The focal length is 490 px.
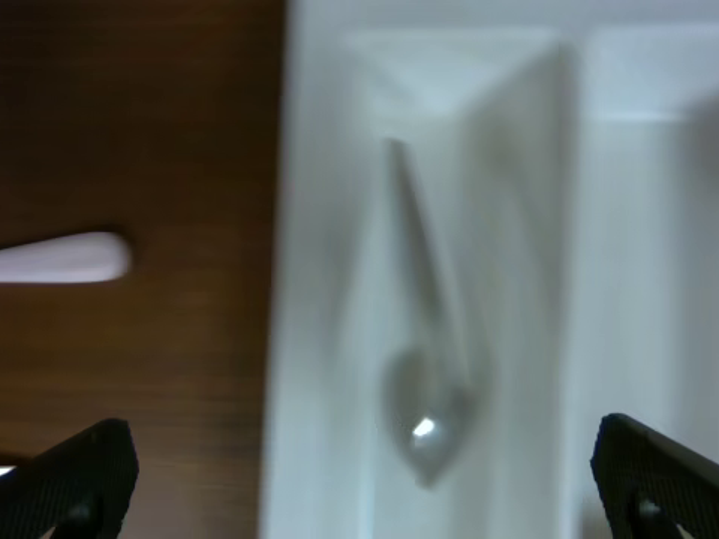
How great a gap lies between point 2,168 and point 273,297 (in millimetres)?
152

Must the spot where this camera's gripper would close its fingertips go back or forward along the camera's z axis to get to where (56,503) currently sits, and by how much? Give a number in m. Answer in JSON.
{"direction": "back", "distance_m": 0.022}

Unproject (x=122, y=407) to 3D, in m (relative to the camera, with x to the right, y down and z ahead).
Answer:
(-0.107, 0.062, 0.219)

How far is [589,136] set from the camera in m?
0.190

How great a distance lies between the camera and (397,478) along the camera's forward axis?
20.0 centimetres

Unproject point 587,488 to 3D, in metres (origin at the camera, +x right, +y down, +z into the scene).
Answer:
(0.088, 0.085, 0.185)

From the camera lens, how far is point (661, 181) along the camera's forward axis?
7.43 inches

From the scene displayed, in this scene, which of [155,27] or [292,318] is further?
[155,27]

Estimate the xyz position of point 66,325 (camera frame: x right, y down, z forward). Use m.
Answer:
(-0.137, 0.026, 0.228)

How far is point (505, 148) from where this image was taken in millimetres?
191

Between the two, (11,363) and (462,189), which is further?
(11,363)

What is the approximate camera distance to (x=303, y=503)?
0.156 metres

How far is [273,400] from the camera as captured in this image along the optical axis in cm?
15.9

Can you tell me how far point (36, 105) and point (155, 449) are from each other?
0.572ft

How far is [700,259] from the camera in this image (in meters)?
0.184

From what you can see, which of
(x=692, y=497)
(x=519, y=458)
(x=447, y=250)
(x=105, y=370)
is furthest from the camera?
(x=105, y=370)

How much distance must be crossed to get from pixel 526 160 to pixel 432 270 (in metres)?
0.056

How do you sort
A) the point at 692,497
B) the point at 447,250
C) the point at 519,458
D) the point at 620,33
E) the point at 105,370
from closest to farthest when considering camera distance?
the point at 692,497 → the point at 620,33 → the point at 519,458 → the point at 447,250 → the point at 105,370

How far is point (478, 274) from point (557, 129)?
0.207ft

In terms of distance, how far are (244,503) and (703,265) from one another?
0.209m

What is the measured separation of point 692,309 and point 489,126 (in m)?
0.106

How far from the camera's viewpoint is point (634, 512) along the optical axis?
0.082m

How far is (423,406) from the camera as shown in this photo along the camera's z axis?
200 mm

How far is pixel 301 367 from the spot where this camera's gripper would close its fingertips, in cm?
6.7

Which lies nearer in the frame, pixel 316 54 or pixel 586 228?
pixel 316 54

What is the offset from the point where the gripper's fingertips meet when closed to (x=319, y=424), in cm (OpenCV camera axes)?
(-1.4, 1.7, 6.3)

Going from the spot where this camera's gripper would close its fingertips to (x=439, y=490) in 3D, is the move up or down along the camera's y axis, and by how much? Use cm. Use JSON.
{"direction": "down", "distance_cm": 5.6}
